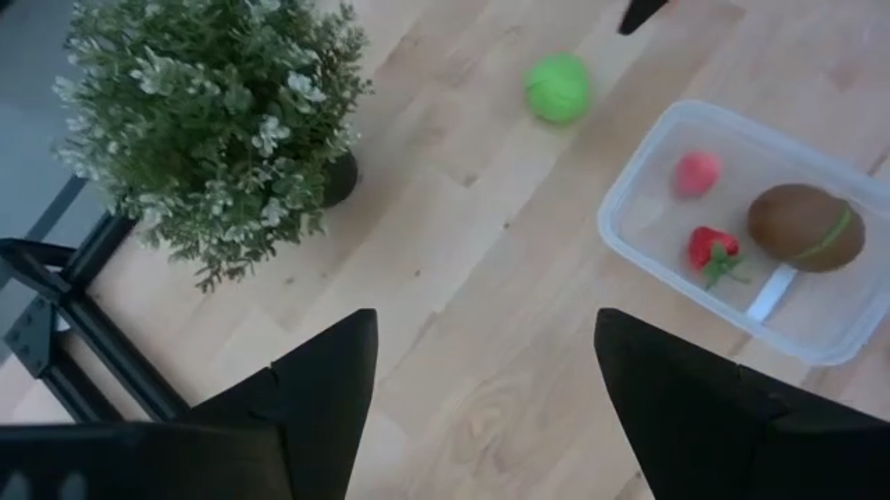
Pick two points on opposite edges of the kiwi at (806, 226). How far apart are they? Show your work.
True size ≈ 5.0 cm
Opposite edges: (789, 264), (823, 191)
Size in the image = √((823 - 789)² + (264 - 191)²) = 81 px
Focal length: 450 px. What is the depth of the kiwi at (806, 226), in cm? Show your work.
Depth = focal length × true size / size in the image = 450 × 5.0 / 81 = 27.8 cm
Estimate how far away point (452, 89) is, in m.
0.402
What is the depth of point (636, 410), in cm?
8.8
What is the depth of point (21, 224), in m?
1.560
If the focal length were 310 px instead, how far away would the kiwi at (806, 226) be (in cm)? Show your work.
Depth = focal length × true size / size in the image = 310 × 5.0 / 81 = 19.1 cm
